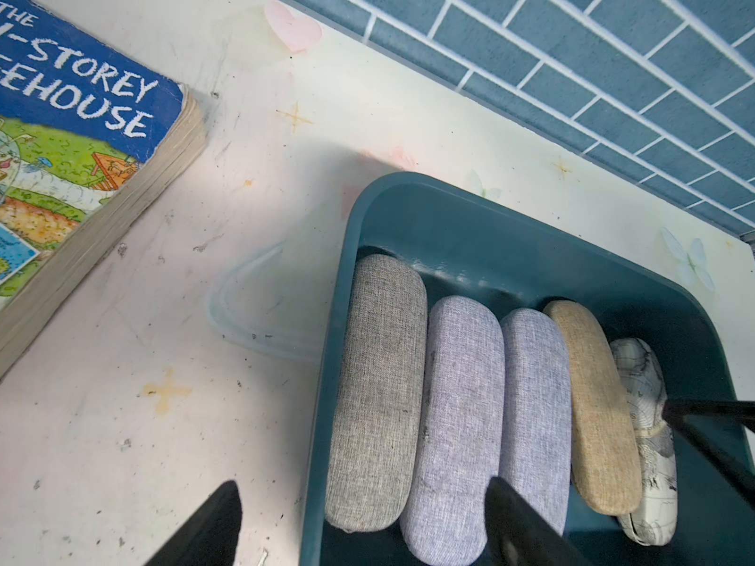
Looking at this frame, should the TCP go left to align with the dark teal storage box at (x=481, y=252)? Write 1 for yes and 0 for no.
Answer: 0
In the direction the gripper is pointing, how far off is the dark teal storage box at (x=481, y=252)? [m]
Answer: 0.178 meters
